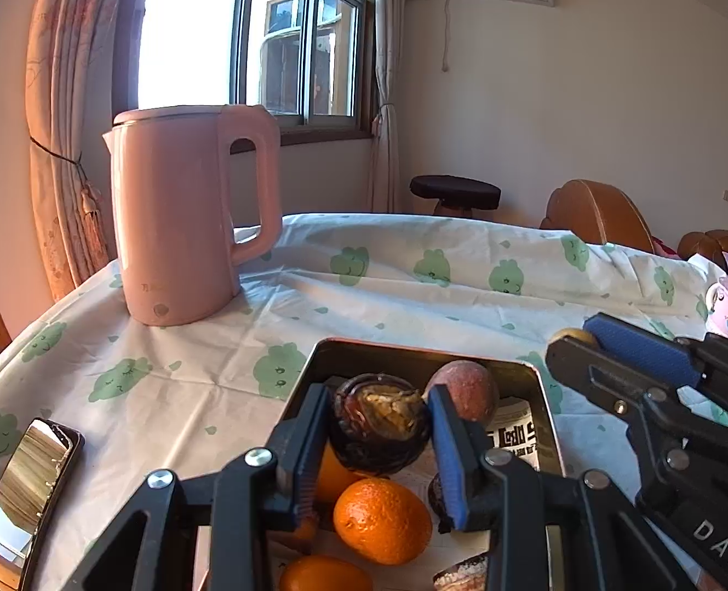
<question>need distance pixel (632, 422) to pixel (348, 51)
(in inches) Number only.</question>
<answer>95.6</answer>
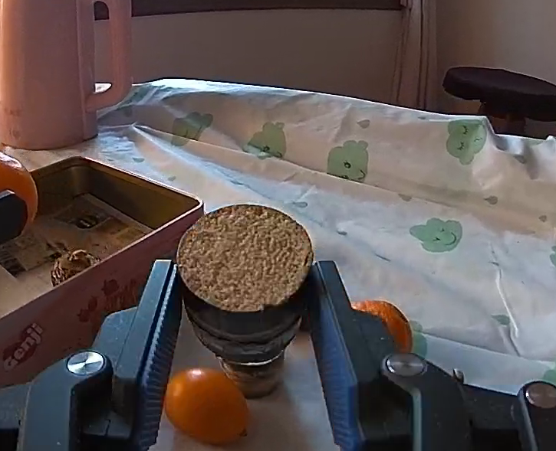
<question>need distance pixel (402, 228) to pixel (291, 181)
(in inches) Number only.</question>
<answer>4.7</answer>
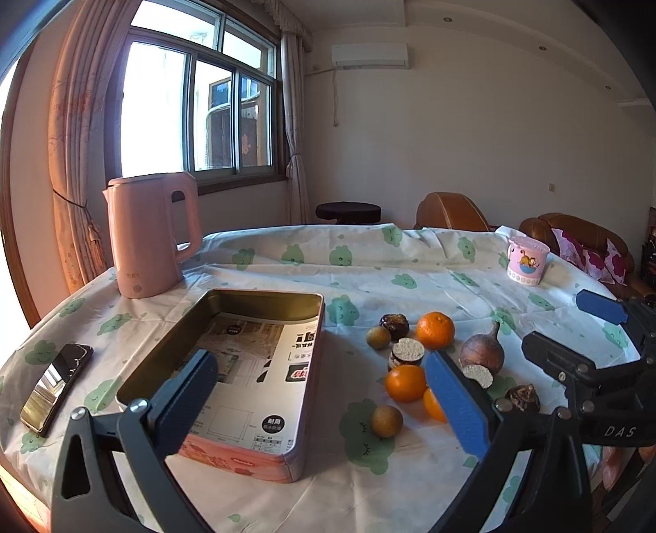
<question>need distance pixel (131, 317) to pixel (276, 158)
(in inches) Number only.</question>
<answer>88.1</answer>
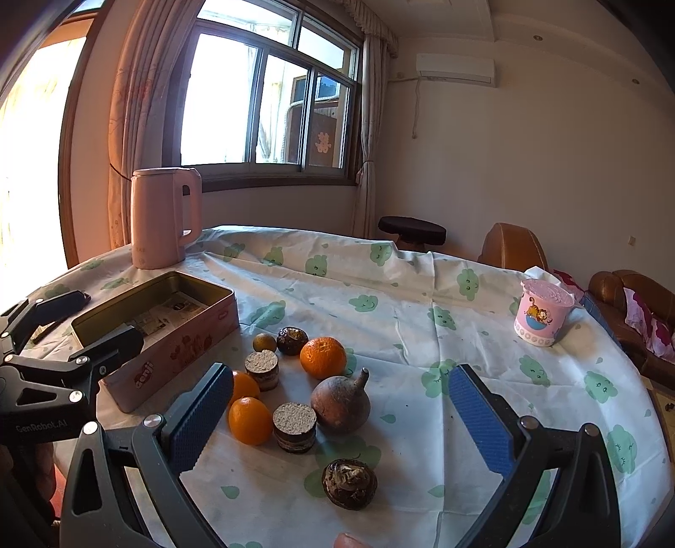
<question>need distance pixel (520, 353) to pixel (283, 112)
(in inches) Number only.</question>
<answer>77.2</answer>
